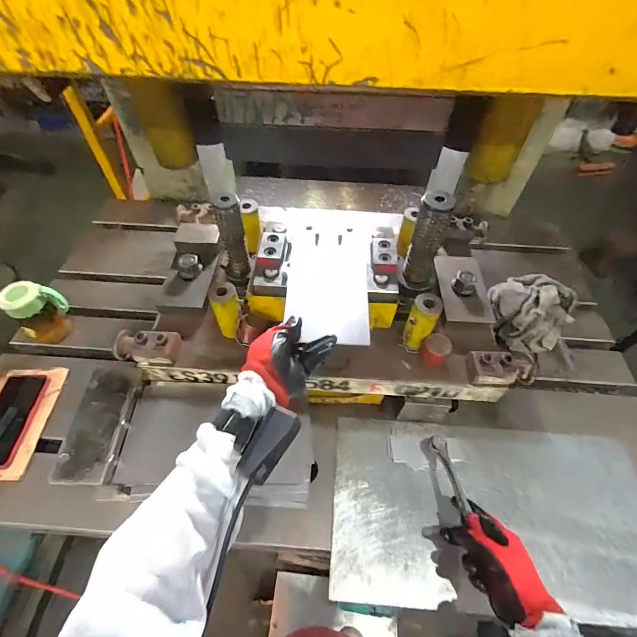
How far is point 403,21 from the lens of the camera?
96mm

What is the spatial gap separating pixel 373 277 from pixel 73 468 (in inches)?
19.45

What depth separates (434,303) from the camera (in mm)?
510

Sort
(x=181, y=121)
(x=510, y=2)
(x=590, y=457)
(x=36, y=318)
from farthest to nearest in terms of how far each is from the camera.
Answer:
1. (x=36, y=318)
2. (x=590, y=457)
3. (x=181, y=121)
4. (x=510, y=2)

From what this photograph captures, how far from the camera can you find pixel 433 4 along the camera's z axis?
0.093 meters

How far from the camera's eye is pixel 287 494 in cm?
56.2

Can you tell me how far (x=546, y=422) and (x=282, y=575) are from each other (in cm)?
103.3

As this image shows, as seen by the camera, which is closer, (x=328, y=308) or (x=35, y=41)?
(x=35, y=41)

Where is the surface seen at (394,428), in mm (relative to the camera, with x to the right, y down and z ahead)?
(134, 194, 625)

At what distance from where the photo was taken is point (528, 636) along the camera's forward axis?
362 millimetres

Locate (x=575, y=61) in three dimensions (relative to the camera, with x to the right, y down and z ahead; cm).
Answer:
(7.3, -7.3, 10.1)

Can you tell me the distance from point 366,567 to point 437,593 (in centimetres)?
10.1

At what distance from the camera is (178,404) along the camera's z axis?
0.578m

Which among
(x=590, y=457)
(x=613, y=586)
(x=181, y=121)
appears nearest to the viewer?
(x=181, y=121)

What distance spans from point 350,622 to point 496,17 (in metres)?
1.488

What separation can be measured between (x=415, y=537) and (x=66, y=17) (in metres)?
0.636

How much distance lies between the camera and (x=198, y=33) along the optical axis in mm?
101

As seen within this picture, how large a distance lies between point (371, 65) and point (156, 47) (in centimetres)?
6.4

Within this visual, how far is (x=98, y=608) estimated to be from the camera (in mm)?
243

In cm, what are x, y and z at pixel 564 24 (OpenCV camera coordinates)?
(6.6, -7.8, 9.4)

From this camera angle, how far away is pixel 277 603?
1151mm

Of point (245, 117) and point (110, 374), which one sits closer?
point (245, 117)

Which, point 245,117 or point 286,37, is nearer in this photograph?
point 286,37
